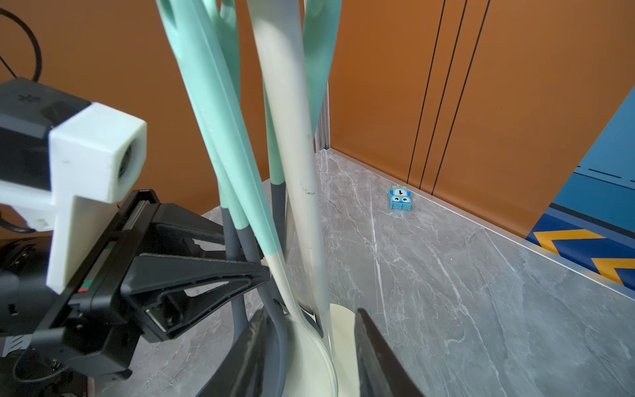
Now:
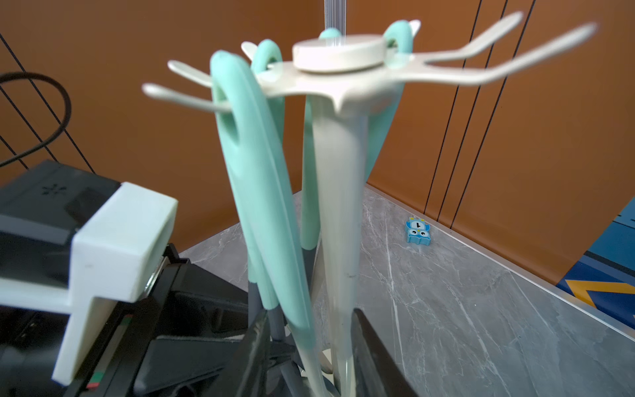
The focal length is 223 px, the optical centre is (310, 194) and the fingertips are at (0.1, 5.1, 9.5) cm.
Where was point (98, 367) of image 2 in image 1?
[86, 278]
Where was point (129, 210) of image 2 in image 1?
[100, 121]
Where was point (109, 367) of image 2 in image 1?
[97, 277]
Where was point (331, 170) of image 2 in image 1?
[272, 72]
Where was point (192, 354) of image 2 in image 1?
[172, 269]
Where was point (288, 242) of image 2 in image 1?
[237, 138]
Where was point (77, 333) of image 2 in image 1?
[64, 235]
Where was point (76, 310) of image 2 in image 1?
[60, 209]
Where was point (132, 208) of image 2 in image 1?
[102, 120]
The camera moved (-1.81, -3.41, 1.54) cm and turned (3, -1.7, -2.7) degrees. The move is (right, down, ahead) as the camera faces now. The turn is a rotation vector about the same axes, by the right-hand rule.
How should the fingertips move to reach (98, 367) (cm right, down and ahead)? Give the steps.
Match in image 1: (86, 278)
Lens distortion: small
Corrected for the turn = (86, 278) rotated by (-3, 1.7, 2.7) degrees = (91, 278)
Parallax in y = 278 − 367 = -89 px
Pixels from centre = 278 − 194 = 84 px
Depth = (focal length × move down − pixels from centre × move ahead) / parallax = (223 × (-3.41) − 84 × 1.54) / (-89) = (-760.43 − 129.36) / (-89) = -889.79 / (-89) = 10.0 cm
Right of the camera ≈ -9.6 cm
Down from the camera ≈ 7.3 cm
Offset = (right, down, depth) − fingertips = (-9.6, 7.3, 10.0) − (0.1, 5.1, 9.5) = (-9.7, 2.2, 0.5) cm
Between the fingers? no
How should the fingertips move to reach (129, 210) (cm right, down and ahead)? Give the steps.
Match in image 1: (100, 121)
Lens distortion: small
Corrected for the turn = (100, 121) rotated by (-3, 1.7, 2.7) degrees = (119, 126)
Parallax in y = 126 − 210 = -84 px
Pixels from centre = 126 − 194 = -68 px
Depth = (focal length × move down − pixels from centre × move ahead) / parallax = (223 × (-3.41) − (-68) × 1.54) / (-84) = (-760.43 − (-104.72)) / (-84) = -655.71 / (-84) = 7.8 cm
Right of the camera = (x − centre x) × depth / focal length = (129 − 310) × 7.8 / 223 = -6.3 cm
Down from the camera = (y − centre y) × depth / focal length = (210 − 194) × 7.8 / 223 = 0.6 cm
Offset = (right, down, depth) − fingertips = (-6.3, 0.6, 7.8) − (0.1, 5.1, 9.5) = (-6.4, -4.5, -1.7) cm
Between the fingers? no
